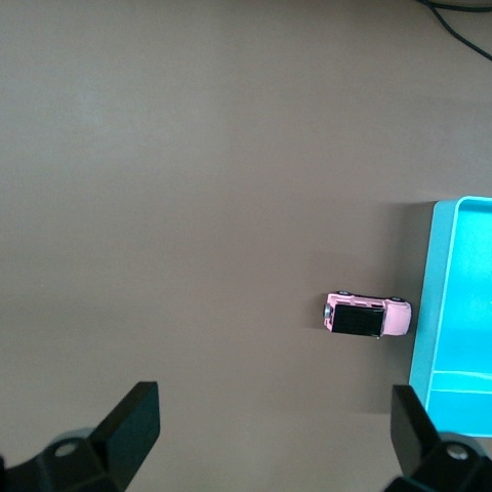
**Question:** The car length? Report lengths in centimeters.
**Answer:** ~12.8 cm.

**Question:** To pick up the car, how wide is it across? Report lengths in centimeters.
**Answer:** ~5.6 cm.

